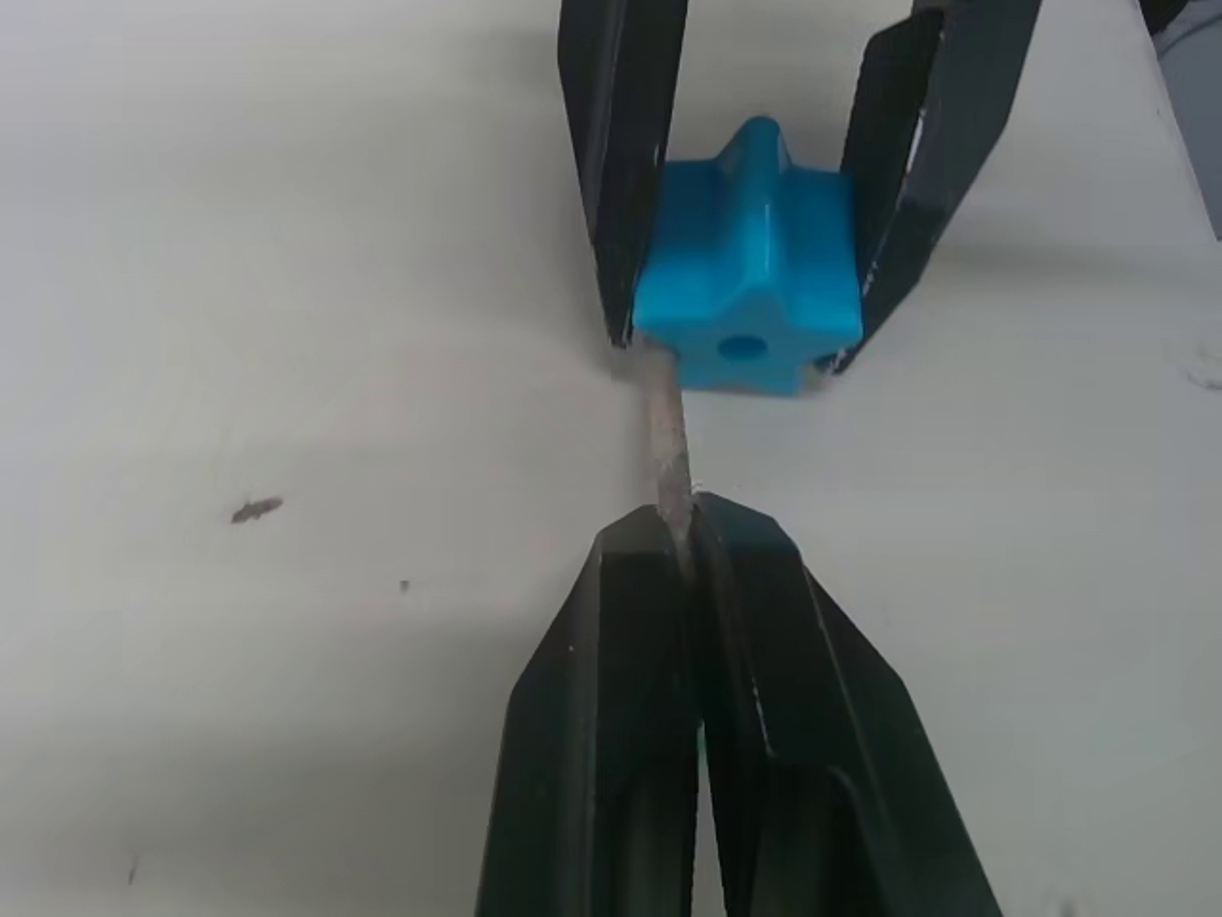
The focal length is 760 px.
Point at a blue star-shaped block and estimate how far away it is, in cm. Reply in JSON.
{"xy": [745, 258], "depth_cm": 9.5}
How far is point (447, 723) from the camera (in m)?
0.10
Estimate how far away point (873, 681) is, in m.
0.07
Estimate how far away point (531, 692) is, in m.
0.07
